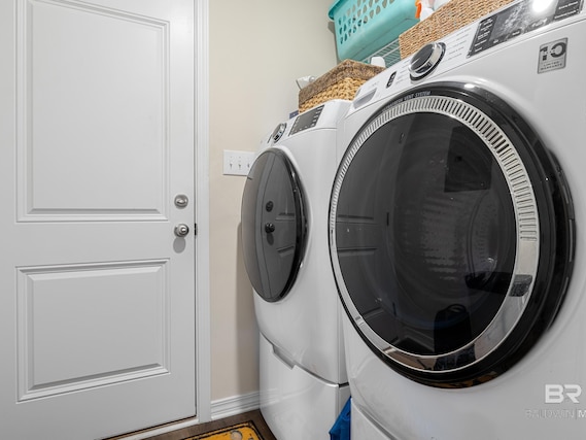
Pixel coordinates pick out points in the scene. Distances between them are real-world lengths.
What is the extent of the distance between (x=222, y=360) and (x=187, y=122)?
42.3 inches

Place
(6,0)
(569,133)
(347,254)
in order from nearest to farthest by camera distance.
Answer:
1. (569,133)
2. (347,254)
3. (6,0)

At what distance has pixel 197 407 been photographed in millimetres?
1486

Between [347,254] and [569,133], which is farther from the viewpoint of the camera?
[347,254]

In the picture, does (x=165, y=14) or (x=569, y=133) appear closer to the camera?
(x=569, y=133)

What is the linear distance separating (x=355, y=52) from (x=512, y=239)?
141 centimetres

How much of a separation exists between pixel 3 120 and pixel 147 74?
531 millimetres

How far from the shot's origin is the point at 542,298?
0.41m

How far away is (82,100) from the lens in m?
1.33

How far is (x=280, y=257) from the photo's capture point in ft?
3.51

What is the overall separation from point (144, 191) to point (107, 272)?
1.17 ft

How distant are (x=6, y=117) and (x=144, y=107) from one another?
1.51ft

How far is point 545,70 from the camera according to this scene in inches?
16.6

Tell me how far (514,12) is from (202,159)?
1.24 meters

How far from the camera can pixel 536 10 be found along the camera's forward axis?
462 millimetres

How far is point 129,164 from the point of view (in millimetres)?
1397

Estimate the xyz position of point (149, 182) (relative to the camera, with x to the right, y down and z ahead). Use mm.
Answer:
(-597, -155, 1427)

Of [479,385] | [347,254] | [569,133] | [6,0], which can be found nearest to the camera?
[569,133]

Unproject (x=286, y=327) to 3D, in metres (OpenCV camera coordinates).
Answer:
(-0.02, 0.35, 1.11)

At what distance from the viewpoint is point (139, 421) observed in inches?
55.3

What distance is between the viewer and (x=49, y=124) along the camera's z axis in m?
1.29

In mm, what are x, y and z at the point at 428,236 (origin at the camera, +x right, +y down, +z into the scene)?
(227, 27, 559)
